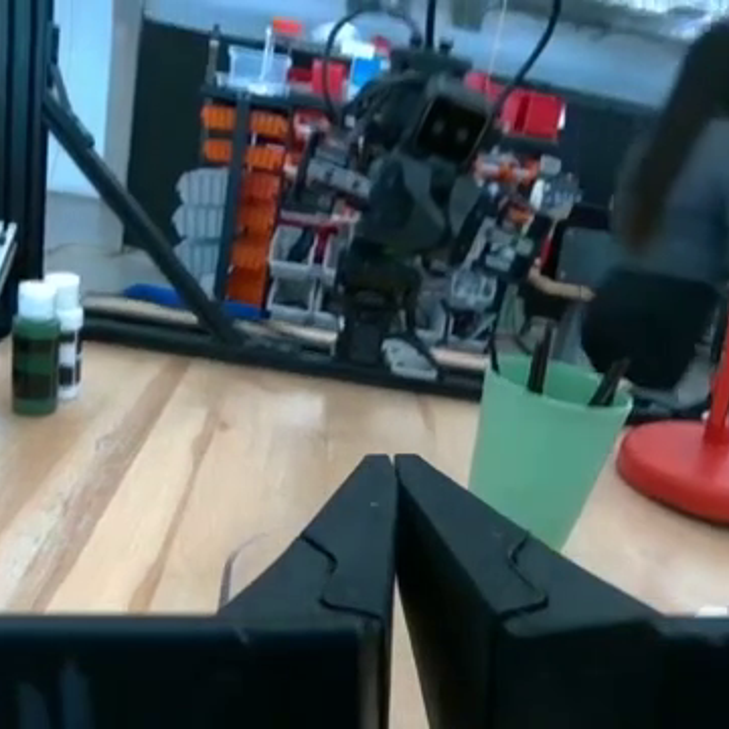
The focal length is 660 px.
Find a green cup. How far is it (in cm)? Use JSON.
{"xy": [545, 436], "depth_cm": 36.4}
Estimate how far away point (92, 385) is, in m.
0.57
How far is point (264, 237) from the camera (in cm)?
249.7
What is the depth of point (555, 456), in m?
0.37
